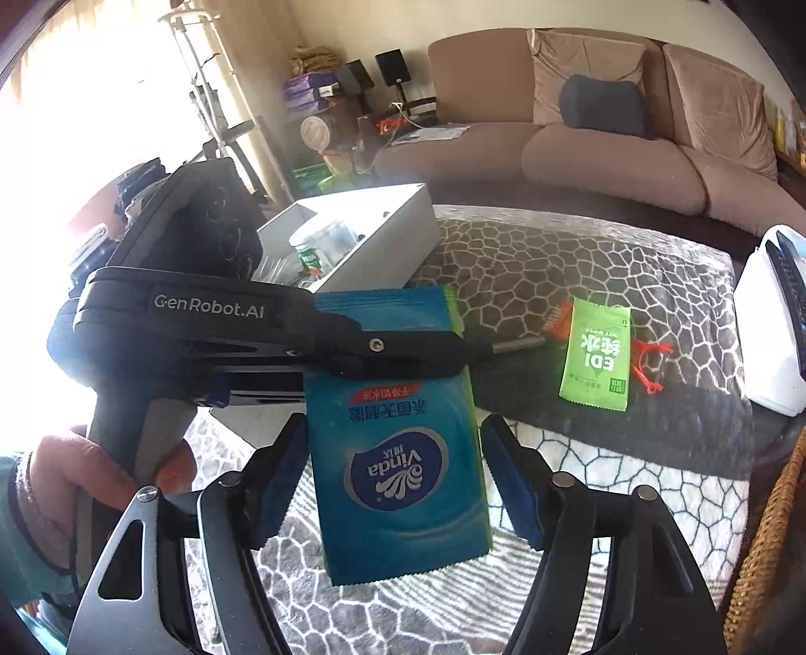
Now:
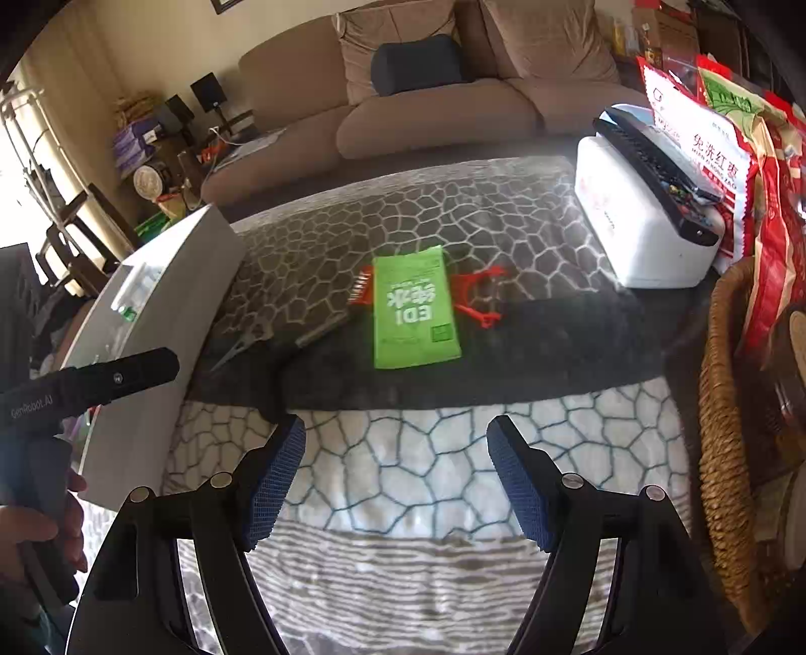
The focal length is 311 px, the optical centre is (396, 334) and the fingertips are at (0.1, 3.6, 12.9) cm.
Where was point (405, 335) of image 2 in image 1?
[589, 377]
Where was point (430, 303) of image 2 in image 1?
[614, 356]
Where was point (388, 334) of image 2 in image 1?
[575, 371]
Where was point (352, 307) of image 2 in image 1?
[546, 334]
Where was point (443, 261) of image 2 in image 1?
[629, 323]
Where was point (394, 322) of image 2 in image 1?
[583, 362]
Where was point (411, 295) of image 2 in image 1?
[601, 344]
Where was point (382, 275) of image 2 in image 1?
[579, 316]
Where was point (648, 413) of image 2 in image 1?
[730, 506]
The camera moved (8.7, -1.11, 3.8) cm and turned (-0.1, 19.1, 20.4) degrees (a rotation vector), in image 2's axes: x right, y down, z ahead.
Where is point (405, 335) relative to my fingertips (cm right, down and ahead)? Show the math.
Same point in image 1: (589, 377)
Lens distortion: too large to triangulate
Estimated depth ≈ 26.1 cm
Right of the camera = (x - centre x) · depth / focal length = (405 - 396) · 26.1 / 311 = 0.8 cm
Down from the camera = (y - centre y) · depth / focal length = (335 - 334) · 26.1 / 311 = 0.1 cm
Offset = (right, down, depth) - fingertips = (0.8, 0.1, 26.1) - (0.1, 3.6, 12.9) = (0.7, -3.5, 13.2) cm
Between the fingers? no
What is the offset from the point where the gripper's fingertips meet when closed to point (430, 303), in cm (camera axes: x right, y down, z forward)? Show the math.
Same point in image 1: (614, 356)
Lens distortion: too large to triangulate
Estimated depth ≈ 26.9 cm
Right of the camera = (x - centre x) · depth / focal length = (430 - 396) · 26.9 / 311 = 2.9 cm
Down from the camera = (y - centre y) · depth / focal length = (303 - 334) · 26.9 / 311 = -2.7 cm
Offset = (right, down, depth) - fingertips = (2.9, -2.7, 26.9) - (0.1, 3.6, 12.9) = (2.8, -6.3, 14.0) cm
Between the fingers? no
